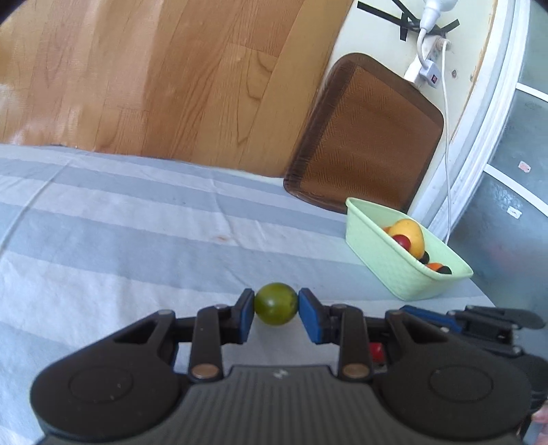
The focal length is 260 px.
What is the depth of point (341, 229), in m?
0.382
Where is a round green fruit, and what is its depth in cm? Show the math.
Pixel: (275, 304)
Edges: (276, 282), (276, 325)
Span in the image = 325 - 282 = 43 px
True span ≈ 2.6 cm
Depth = focal length · true span / span in the image = 260 · 2.6 / 43 = 15.7 cm
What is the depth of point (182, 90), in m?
0.344
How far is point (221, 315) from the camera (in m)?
0.102
